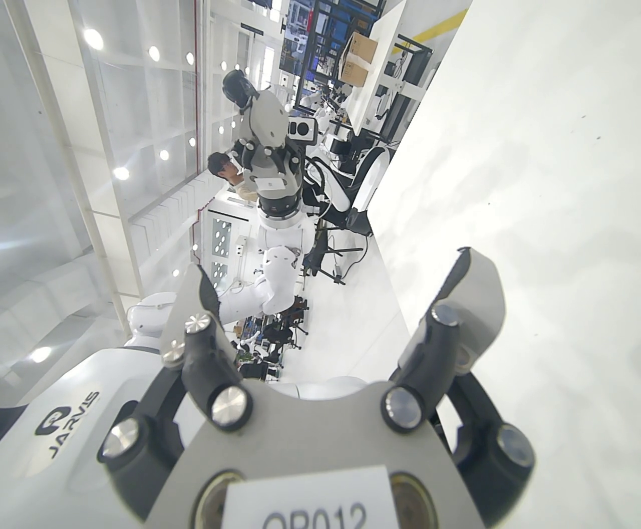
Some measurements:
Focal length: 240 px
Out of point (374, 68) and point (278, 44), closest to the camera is point (374, 68).
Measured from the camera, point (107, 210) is 3.53 meters away.
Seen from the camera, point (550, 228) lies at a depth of 0.19 meters.
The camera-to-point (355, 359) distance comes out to 2.06 meters.
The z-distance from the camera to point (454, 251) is 0.29 meters.
